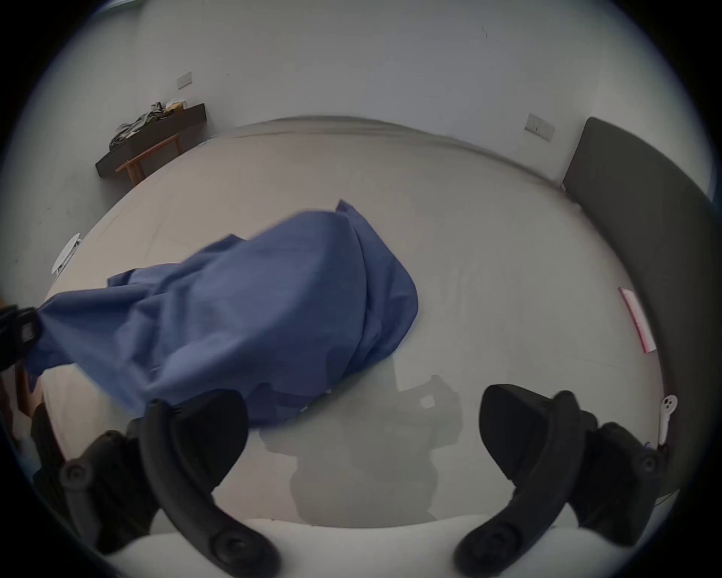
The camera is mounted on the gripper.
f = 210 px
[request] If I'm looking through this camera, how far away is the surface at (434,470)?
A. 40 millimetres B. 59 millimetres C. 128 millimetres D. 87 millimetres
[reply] C. 128 millimetres
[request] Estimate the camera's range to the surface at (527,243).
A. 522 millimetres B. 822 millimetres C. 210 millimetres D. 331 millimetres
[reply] D. 331 millimetres
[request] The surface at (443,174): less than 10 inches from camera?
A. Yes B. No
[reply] B. No
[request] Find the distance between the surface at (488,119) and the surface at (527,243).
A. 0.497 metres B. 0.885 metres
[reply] B. 0.885 metres
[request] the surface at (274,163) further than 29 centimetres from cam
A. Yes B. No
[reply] A. Yes
